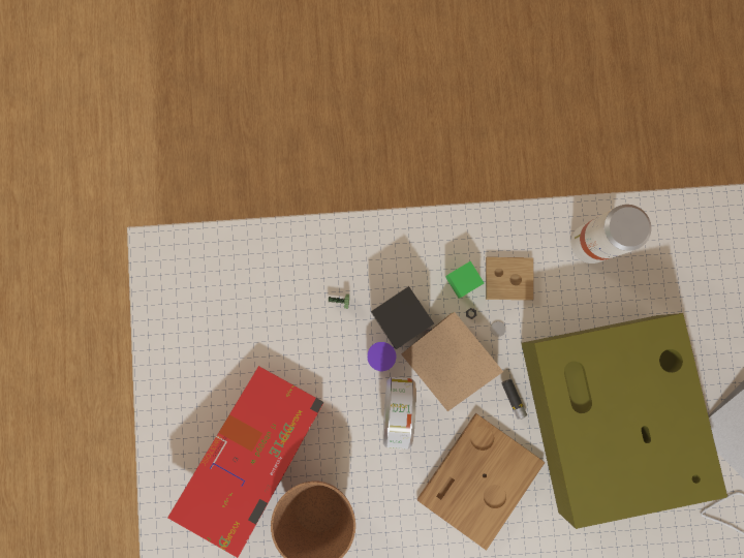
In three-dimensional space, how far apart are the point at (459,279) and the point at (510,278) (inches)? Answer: 3.1
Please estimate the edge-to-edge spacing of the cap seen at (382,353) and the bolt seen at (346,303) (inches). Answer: 2.2
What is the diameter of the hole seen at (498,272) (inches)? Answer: 0.5
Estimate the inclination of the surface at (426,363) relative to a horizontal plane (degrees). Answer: 25
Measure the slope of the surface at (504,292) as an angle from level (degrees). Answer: 0
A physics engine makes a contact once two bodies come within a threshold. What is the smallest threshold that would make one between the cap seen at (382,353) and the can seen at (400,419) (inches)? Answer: 0.4
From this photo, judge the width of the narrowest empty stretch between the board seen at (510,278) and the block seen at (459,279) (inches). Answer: 0.3
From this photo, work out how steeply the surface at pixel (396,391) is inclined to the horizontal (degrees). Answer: 43
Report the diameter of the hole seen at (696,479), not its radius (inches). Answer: 0.4
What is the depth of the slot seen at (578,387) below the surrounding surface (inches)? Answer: 0.3
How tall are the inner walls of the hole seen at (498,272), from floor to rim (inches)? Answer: 0.2
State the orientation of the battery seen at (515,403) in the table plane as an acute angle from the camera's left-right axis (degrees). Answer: 67
